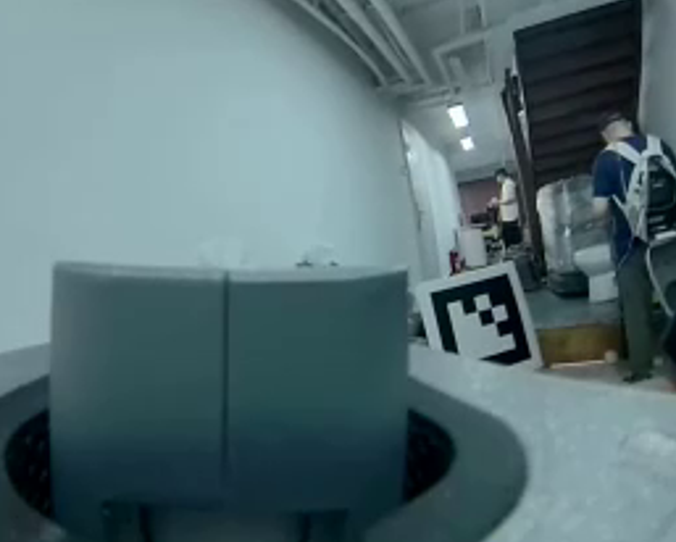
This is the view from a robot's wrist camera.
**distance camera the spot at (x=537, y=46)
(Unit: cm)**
Roughly 327 centimeters.

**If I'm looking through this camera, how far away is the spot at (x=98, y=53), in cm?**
Roughly 82 centimeters.

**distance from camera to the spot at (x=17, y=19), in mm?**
588 millimeters from the camera.

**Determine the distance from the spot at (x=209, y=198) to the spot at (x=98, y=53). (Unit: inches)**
Roughly 24 inches.

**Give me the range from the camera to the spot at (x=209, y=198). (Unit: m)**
That's 1.27 meters.

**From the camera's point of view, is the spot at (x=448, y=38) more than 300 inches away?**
No.

